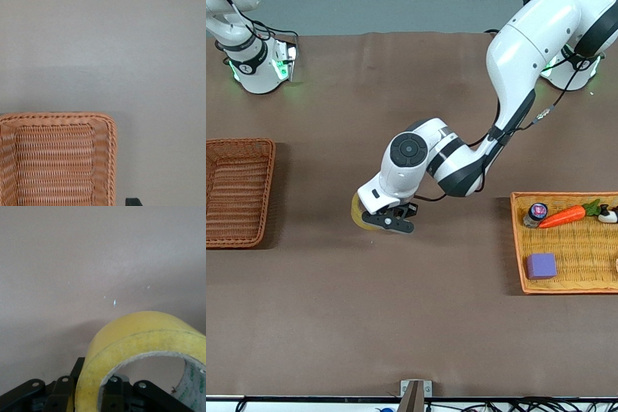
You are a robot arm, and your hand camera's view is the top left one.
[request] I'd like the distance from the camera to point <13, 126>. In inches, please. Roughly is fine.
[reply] 21
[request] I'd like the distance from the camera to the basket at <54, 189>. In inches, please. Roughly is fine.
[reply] 22
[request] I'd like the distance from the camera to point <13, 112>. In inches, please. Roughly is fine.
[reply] 21
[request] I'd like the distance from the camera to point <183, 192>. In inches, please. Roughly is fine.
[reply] 25
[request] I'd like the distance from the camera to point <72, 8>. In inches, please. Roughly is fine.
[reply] 22
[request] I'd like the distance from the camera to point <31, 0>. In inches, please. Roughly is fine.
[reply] 21
